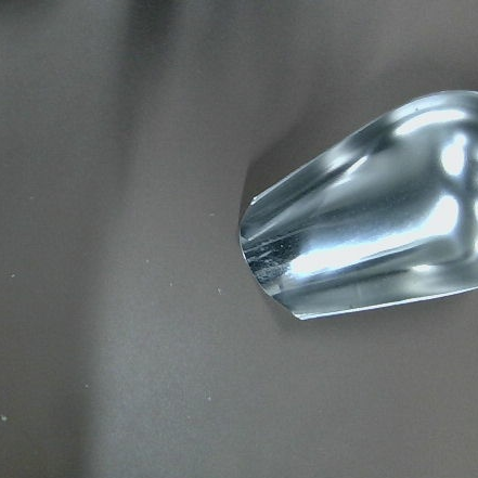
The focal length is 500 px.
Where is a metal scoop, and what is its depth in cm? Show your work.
Pixel: (399, 215)
Endpoints: (369, 124), (400, 302)
Apparent size = sqrt((400 - 369)**2 + (302 - 124)**2) = 181 px
True size ~ 9.5 cm
Depth = focal length * true size / apparent size = 500 * 9.5 / 181 = 26.2 cm
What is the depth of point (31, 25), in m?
0.262
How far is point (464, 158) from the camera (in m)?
0.248
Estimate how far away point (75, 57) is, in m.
0.265
